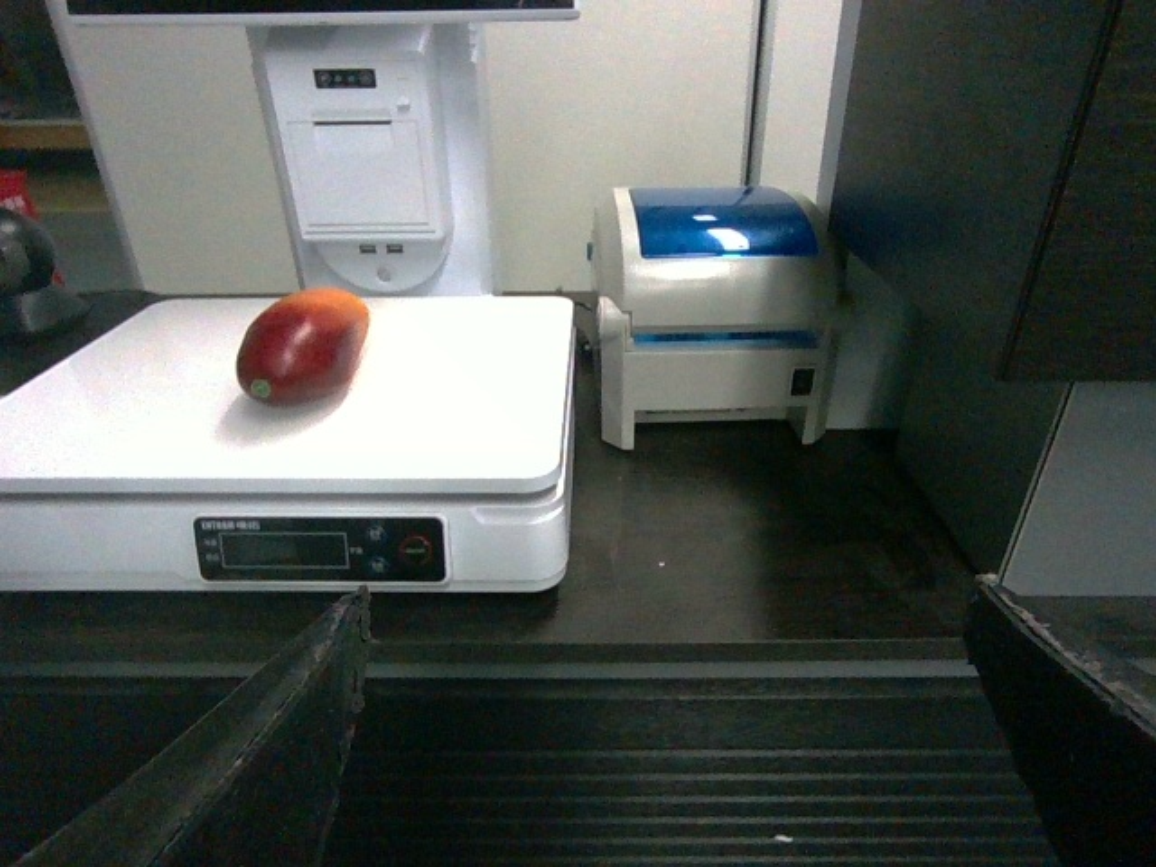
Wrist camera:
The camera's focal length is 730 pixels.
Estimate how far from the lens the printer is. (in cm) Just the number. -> 50.6
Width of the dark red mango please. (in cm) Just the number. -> 6.4
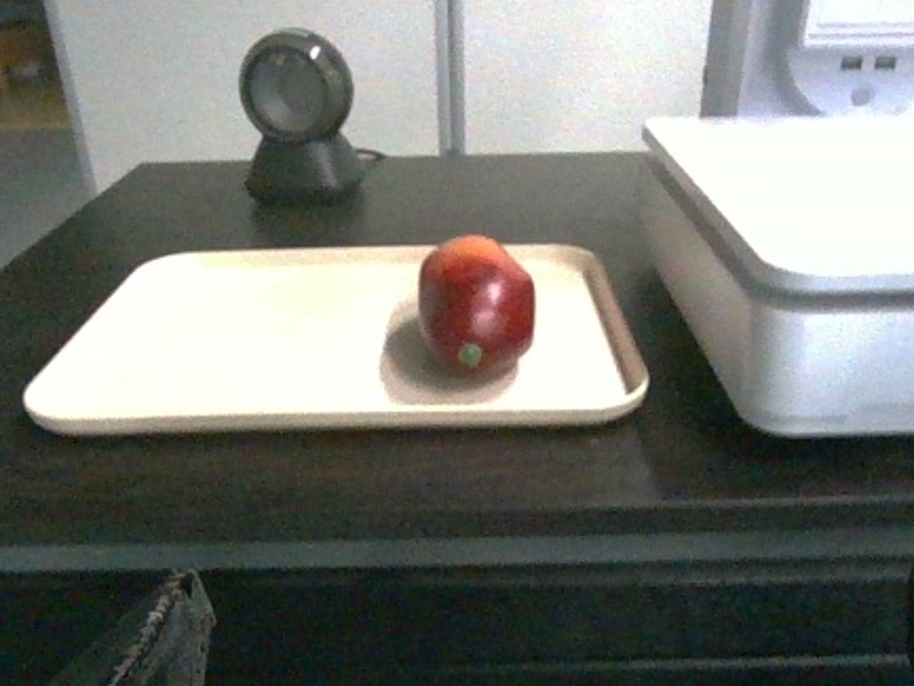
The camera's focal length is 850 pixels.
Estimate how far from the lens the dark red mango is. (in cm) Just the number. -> 40.5
